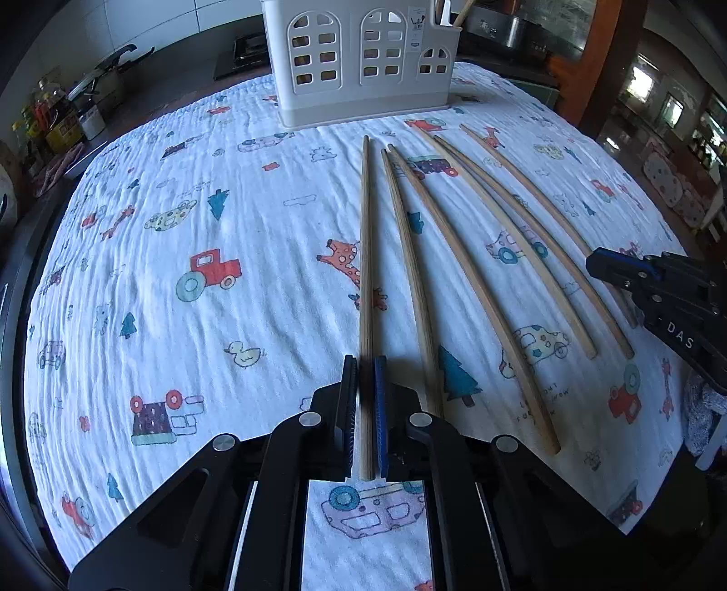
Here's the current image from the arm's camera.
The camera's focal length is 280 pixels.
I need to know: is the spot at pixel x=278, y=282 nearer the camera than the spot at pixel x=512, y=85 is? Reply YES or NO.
YES.
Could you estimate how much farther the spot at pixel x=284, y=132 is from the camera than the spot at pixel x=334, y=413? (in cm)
15.1
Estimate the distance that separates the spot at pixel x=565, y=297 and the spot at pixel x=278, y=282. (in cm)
17.0
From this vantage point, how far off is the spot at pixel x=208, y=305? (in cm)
14.0
